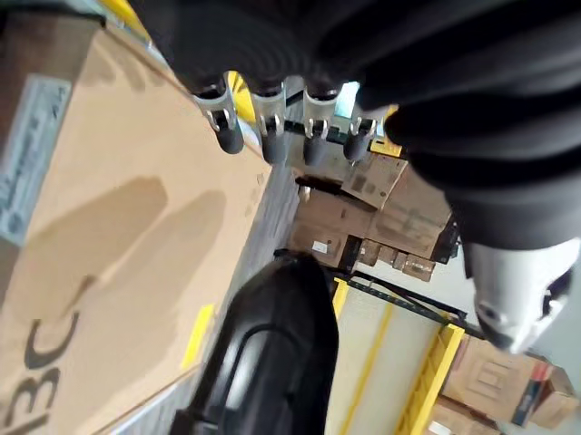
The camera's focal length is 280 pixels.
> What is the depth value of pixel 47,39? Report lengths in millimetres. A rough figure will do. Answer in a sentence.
I'd estimate 173 millimetres.
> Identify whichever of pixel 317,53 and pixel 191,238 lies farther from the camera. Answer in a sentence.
I'd go with pixel 191,238.
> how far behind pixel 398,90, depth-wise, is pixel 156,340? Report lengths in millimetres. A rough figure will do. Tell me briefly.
250 millimetres behind.
